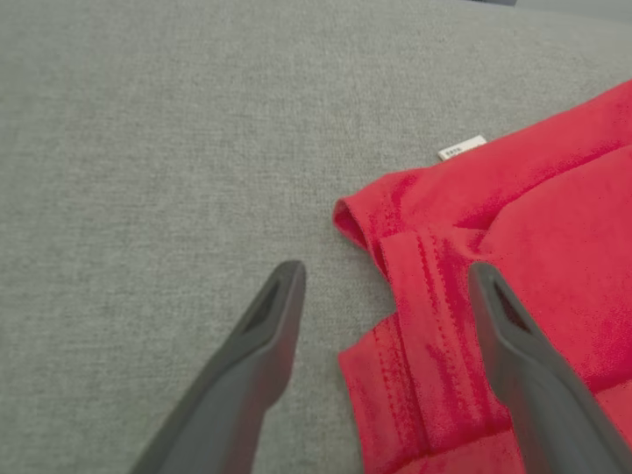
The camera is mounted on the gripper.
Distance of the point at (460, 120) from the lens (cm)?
It's 19.1 centimeters away.
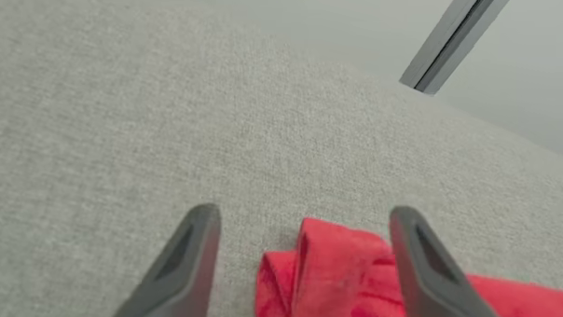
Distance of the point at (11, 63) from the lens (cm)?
It's 19.1 centimeters away.
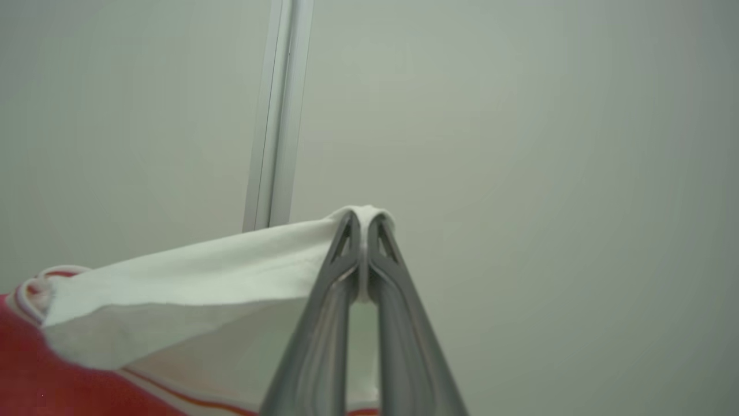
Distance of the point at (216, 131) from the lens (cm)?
It's 47.8 centimeters away.
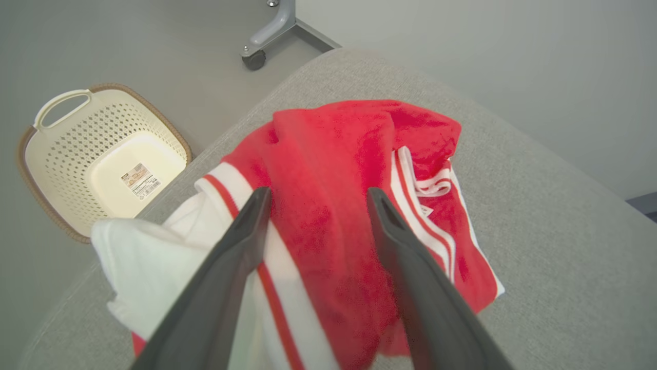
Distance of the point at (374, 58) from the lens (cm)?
It's 28.8 centimeters away.
